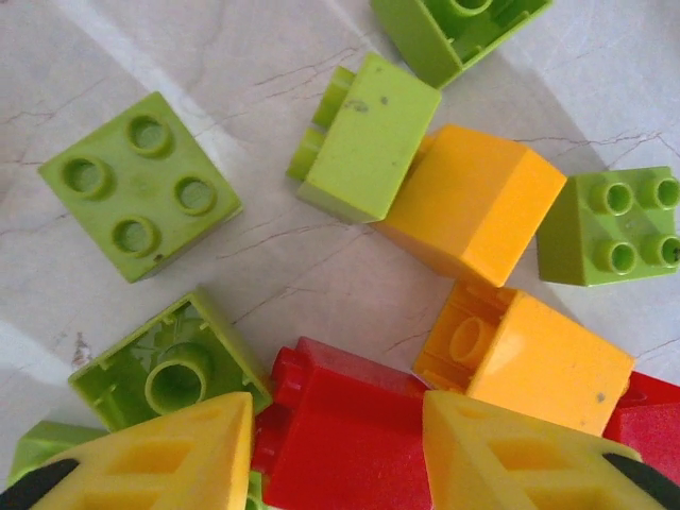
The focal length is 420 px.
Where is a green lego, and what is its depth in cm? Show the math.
Position in the image: (138, 183)
Endpoints: (99, 129), (183, 248)
Size in pixels = sqrt((183 - 99)**2 + (248 - 129)**2) = 146 px
Real size ~ 3.1 cm
Distance = focal length * real size / size in pixels = 420 * 3.1 / 146 = 8.9 cm
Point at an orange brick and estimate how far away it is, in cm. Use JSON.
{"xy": [499, 347], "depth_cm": 9.6}
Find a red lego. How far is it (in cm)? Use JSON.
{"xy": [338, 443], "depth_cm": 9.0}
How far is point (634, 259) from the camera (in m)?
0.111
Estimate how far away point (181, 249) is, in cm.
9.8
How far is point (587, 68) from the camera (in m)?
0.134
